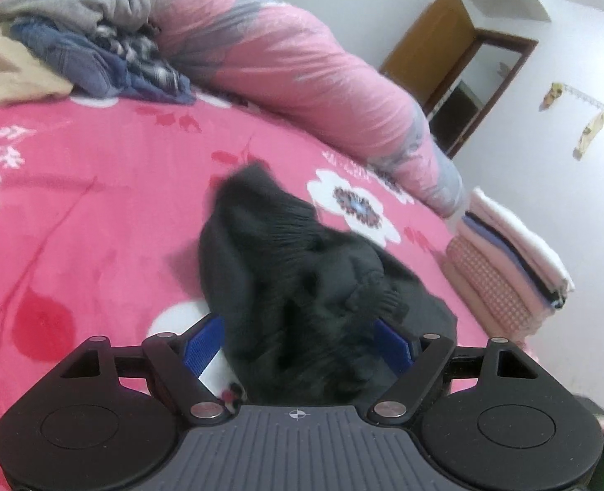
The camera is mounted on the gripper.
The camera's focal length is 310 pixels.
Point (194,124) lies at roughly 18.8 inches from the camera.
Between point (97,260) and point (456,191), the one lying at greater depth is point (456,191).
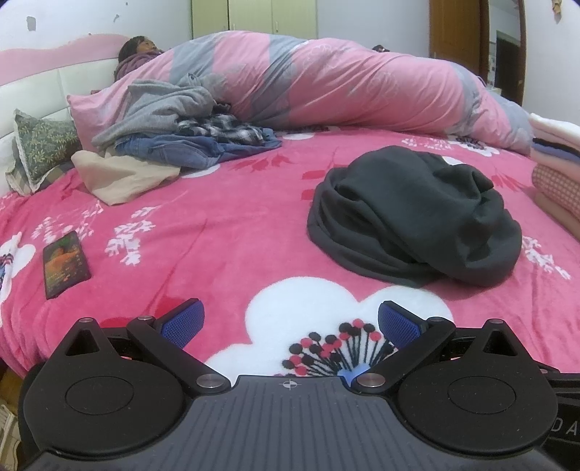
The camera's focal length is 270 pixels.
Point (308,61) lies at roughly 23.5 inches from the camera.
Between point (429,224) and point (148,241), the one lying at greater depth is point (148,241).
